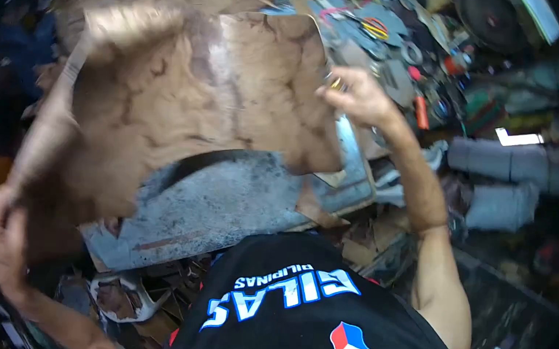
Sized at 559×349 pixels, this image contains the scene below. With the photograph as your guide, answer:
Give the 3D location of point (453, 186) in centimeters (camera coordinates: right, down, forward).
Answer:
(136.4, 10.4, 135.2)

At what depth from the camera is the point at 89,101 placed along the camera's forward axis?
195 mm

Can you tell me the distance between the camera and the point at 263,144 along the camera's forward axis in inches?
17.65

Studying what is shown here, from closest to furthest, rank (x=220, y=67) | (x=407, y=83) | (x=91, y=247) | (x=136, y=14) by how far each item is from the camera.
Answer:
(x=136, y=14) < (x=220, y=67) < (x=91, y=247) < (x=407, y=83)

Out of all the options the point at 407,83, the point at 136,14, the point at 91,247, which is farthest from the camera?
the point at 407,83

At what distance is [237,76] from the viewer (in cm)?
40.3

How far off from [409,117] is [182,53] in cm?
70.7

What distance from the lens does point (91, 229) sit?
466mm

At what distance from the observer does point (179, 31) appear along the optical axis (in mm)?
302

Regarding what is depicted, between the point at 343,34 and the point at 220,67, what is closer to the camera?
the point at 220,67

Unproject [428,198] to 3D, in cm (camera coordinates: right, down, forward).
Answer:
(24.1, 4.0, 30.2)

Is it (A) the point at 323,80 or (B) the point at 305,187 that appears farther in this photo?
(B) the point at 305,187

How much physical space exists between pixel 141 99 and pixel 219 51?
18.0 centimetres

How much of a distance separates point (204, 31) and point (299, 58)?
0.660ft

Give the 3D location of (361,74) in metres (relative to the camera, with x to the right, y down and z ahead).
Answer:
(0.118, -0.135, 0.276)

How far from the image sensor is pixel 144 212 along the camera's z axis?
497mm

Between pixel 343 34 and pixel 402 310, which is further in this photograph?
pixel 343 34

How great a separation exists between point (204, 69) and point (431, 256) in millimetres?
502

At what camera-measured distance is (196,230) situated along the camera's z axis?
1.710ft

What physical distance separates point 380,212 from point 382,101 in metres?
1.52

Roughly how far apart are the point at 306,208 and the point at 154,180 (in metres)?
0.39

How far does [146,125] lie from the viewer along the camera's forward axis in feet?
1.10

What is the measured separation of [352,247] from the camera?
1.52 m
